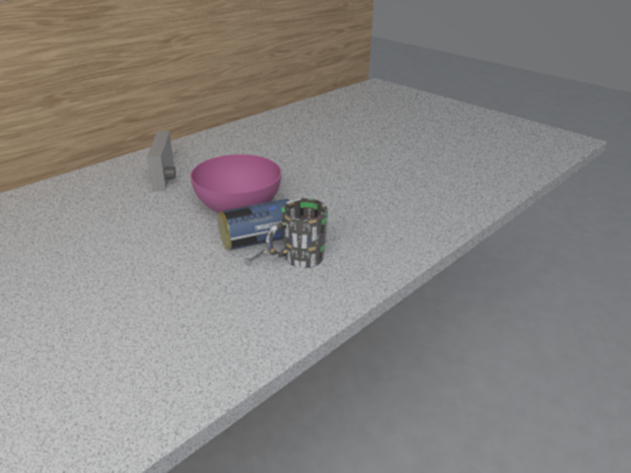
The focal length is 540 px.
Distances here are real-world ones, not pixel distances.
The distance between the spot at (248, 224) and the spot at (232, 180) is 21 centimetres.
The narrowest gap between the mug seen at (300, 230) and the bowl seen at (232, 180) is 8 centimetres.
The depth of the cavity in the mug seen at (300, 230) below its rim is 9 centimetres.
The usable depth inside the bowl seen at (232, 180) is 7 centimetres.
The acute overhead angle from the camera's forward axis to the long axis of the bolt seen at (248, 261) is 37°.
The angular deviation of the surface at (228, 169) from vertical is 21°.
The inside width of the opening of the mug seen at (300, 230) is 6 centimetres.
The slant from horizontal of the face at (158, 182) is 90°.
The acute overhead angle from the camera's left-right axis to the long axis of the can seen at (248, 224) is 23°.
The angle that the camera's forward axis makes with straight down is 58°.
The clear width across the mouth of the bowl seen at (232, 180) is 16 centimetres.
